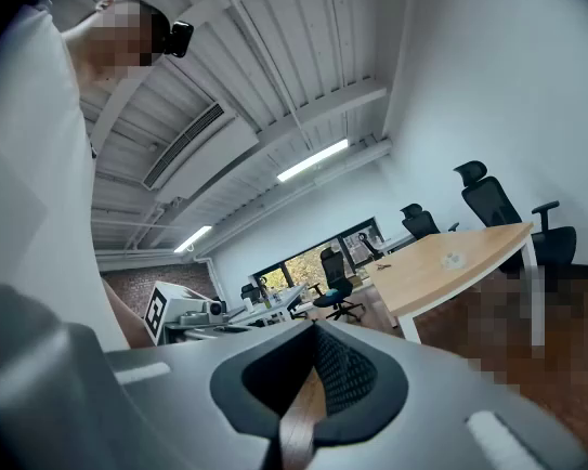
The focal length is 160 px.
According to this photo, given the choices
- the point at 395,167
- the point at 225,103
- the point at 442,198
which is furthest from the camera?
the point at 395,167

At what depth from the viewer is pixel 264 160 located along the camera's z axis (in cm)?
273.2

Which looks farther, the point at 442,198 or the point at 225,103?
the point at 442,198

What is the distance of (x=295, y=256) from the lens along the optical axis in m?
3.845

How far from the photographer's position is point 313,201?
3.657 m

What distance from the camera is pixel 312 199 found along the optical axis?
12.012 feet

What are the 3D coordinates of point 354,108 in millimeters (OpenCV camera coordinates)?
(908, -2035, 2149)

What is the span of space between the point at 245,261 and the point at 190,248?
138.5 cm

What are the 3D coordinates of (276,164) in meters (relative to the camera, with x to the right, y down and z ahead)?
(-0.338, -1.315, 2.942)

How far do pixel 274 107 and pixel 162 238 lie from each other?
11.641ft

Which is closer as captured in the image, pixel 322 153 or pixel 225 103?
pixel 225 103

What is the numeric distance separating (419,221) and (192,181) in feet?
9.738

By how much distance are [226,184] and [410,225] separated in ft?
10.087

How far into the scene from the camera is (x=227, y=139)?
5.449 ft

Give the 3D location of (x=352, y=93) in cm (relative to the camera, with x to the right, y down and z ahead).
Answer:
(70.3, -186.3, 168.3)

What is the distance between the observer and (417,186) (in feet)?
7.696

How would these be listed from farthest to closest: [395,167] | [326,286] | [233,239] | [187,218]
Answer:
[233,239] → [326,286] → [187,218] → [395,167]

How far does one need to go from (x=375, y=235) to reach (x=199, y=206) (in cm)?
372.7

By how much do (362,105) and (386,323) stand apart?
10.283 feet

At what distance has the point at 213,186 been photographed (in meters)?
2.346

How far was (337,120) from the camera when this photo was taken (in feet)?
7.717

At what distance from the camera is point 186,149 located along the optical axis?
1.517 m

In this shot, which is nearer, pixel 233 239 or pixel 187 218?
pixel 187 218
